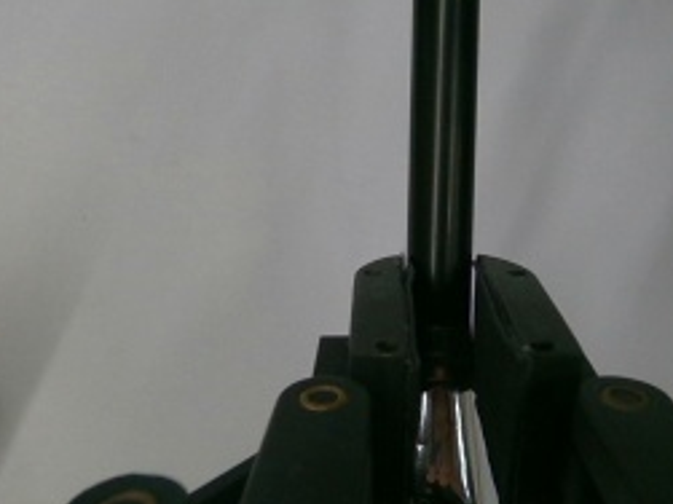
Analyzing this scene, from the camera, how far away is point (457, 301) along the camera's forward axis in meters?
0.09

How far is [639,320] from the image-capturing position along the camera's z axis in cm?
16.0

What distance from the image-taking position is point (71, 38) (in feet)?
0.71

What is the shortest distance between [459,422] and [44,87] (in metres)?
0.20

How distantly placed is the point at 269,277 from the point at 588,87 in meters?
0.11

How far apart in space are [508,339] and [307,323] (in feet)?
0.37

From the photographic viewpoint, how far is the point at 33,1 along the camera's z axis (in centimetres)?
22.0

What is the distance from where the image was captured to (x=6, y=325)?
20.9 centimetres

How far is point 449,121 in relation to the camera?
8.3 centimetres

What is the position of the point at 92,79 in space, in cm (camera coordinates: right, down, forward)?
(-8.4, -6.0, 21.1)

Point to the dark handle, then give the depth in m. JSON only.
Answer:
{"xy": [443, 124], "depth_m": 0.083}

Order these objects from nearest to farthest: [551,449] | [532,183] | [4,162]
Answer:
[551,449]
[532,183]
[4,162]

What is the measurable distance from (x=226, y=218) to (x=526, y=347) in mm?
137

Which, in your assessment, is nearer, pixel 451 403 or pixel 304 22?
pixel 451 403

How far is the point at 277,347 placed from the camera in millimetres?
185

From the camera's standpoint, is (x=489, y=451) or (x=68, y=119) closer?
(x=489, y=451)

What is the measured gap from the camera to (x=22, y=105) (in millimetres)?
217

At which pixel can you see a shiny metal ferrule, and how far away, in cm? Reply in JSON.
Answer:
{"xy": [446, 467], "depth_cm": 8.5}

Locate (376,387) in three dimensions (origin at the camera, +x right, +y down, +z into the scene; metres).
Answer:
(0.005, 0.017, 0.074)
